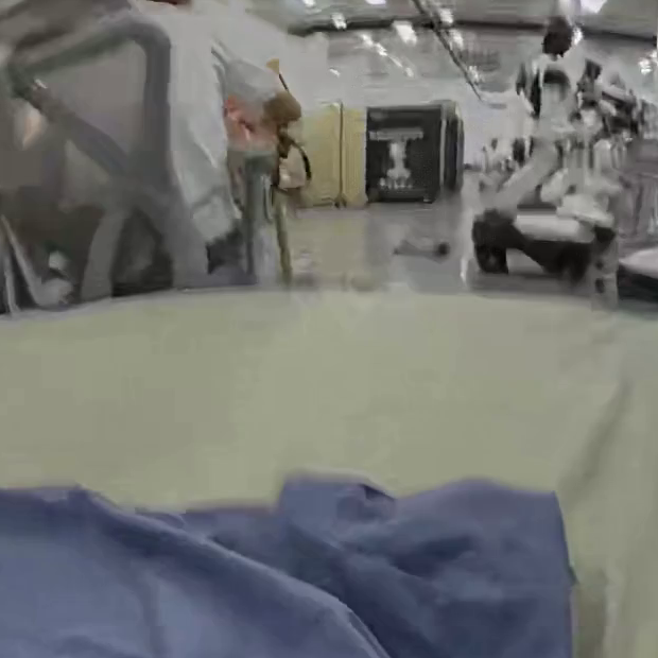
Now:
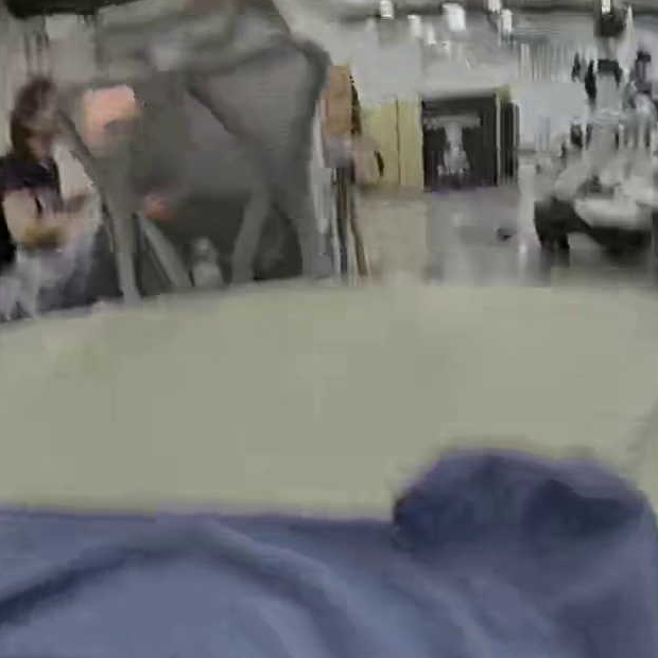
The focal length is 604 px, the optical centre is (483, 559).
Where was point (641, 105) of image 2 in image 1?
[587, 118]
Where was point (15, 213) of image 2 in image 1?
out of view
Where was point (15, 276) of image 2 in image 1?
out of view
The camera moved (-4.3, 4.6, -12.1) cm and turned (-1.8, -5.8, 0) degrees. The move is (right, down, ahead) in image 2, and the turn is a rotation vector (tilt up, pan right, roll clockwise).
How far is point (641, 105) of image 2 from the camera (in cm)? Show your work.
Match in image 1: (587, 118)
Lens distortion: too large to triangulate
Depth by eye ≈ 264.7 cm
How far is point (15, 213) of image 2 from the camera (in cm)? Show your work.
Match in image 1: out of view, so can't triangulate
Depth by eye ≈ 118.5 cm
